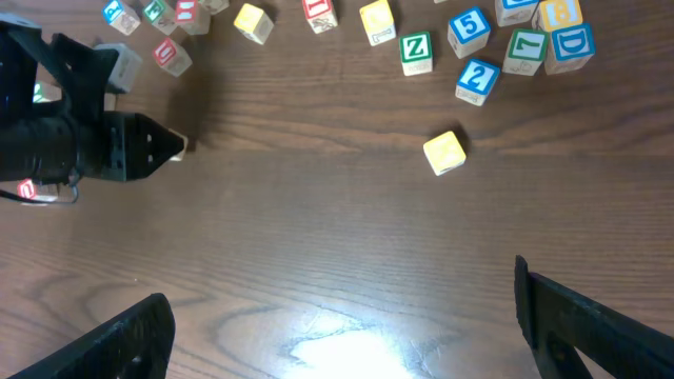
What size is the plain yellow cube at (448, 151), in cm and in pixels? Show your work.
Actual span ≈ 3.3 cm
Edges: (429, 161), (461, 145)
Span in the image = √((461 − 429)² + (161 − 145)²) = 36 px
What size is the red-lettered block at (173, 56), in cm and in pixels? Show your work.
Actual span ≈ 3.6 cm
Edges: (161, 68), (182, 48)
Span in the image = √((182 − 161)² + (68 − 48)²) = 29 px
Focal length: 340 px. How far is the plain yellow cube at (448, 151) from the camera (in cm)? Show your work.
Depth = focal length × actual span ÷ span in the image = 340 × 3.3 ÷ 36 = 31.2 cm
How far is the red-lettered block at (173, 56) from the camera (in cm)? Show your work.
Depth = focal length × actual span ÷ span in the image = 340 × 3.6 ÷ 29 = 42.2 cm
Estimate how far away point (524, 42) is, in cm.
31.4
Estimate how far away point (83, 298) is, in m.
0.46
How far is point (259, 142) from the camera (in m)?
0.41
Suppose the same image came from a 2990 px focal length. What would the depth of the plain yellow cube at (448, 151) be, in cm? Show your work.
Depth = focal length × actual span ÷ span in the image = 2990 × 3.3 ÷ 36 = 274.1 cm
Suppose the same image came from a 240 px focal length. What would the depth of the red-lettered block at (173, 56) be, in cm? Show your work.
Depth = focal length × actual span ÷ span in the image = 240 × 3.6 ÷ 29 = 29.8 cm
